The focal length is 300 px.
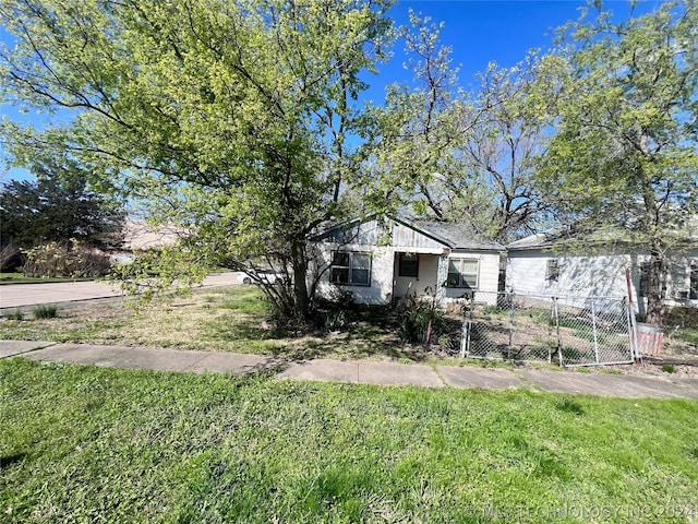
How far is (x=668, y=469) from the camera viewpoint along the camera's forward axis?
2.85 m

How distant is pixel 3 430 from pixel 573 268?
1766 cm

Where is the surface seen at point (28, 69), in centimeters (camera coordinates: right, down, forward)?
(-629, -378, 587)

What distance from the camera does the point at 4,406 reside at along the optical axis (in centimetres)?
329

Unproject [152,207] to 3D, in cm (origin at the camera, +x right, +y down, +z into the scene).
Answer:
(-338, -93, 514)

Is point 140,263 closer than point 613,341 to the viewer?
Yes

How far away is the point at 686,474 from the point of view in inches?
111

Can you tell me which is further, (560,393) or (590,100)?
(590,100)

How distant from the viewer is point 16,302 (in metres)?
9.22

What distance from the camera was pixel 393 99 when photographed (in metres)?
6.76

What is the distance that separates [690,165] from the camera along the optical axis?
7160 mm

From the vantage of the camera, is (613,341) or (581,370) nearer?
(581,370)

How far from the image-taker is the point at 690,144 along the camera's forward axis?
26.3 ft

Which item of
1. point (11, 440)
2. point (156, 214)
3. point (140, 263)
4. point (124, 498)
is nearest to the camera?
point (124, 498)

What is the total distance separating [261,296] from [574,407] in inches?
447

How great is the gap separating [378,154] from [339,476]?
4.82 meters

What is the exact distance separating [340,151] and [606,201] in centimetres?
858

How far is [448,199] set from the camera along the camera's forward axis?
17094 millimetres

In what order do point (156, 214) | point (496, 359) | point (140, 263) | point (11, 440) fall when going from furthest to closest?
point (496, 359), point (156, 214), point (140, 263), point (11, 440)

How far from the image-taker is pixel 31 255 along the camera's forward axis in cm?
436

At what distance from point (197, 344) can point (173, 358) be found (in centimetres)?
87

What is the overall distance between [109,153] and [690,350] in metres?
14.4

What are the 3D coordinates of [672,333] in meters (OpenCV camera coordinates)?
(9.74, 2.15, 9.00)
